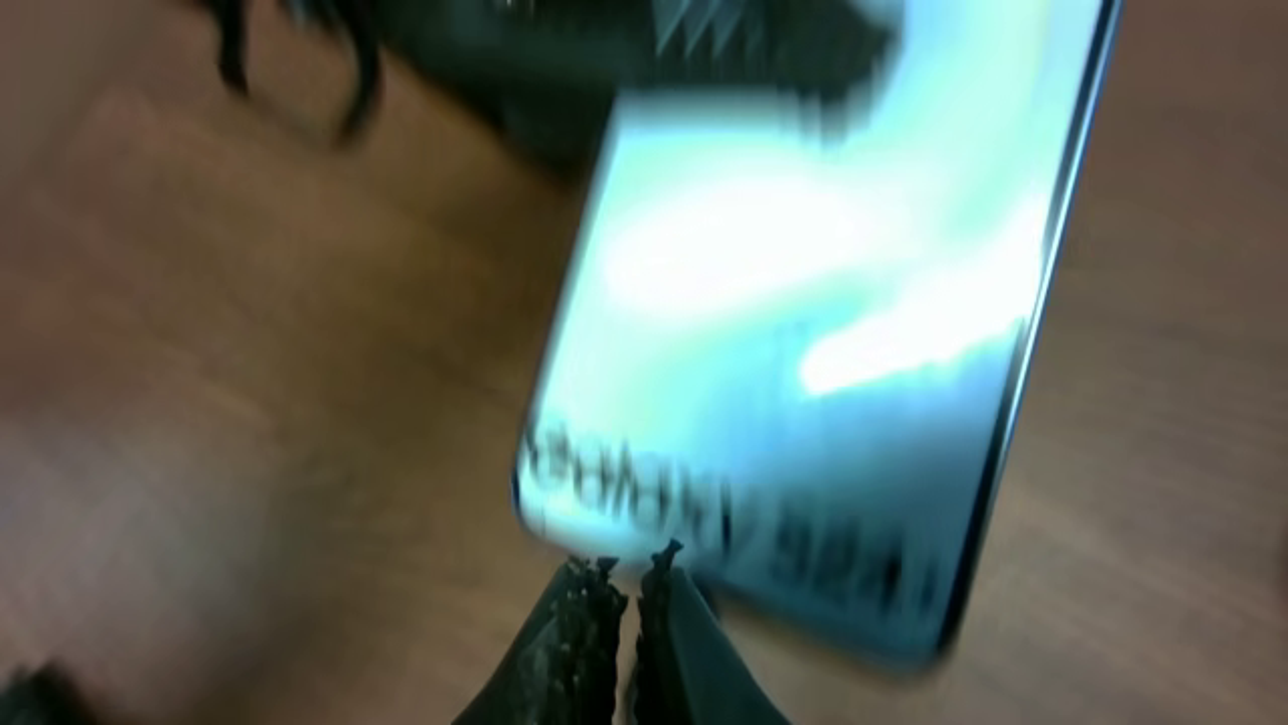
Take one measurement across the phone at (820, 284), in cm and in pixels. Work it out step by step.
True size: about 6.9 cm
Endpoints: (584, 221), (1032, 342)
Apparent size = sqrt((1032 - 584)^2 + (342 - 221)^2) = 464 px
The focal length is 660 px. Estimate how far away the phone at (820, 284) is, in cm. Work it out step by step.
Distance = focal length * true size / apparent size = 660 * 6.9 / 464 = 9.8 cm
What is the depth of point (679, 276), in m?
0.103
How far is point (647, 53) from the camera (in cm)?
13.2
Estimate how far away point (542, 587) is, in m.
0.330
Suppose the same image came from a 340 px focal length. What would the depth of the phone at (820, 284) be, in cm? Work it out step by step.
Distance = focal length * true size / apparent size = 340 * 6.9 / 464 = 5.1 cm
